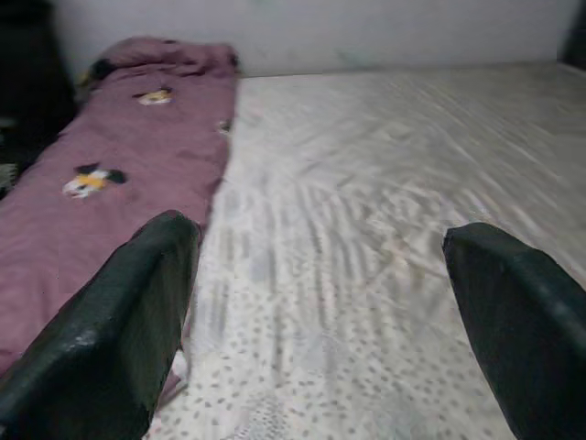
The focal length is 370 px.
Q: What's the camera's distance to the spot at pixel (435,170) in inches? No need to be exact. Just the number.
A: 32
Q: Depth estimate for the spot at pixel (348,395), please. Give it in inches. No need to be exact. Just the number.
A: 17
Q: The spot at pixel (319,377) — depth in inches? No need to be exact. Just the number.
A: 18
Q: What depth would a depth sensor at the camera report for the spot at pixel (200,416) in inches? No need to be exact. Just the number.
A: 16
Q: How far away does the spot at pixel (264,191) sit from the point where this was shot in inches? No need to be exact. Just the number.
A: 30
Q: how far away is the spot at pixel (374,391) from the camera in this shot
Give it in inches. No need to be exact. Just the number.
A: 17
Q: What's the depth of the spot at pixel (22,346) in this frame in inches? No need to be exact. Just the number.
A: 18
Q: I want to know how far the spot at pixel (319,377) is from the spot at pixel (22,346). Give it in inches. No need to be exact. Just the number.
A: 14
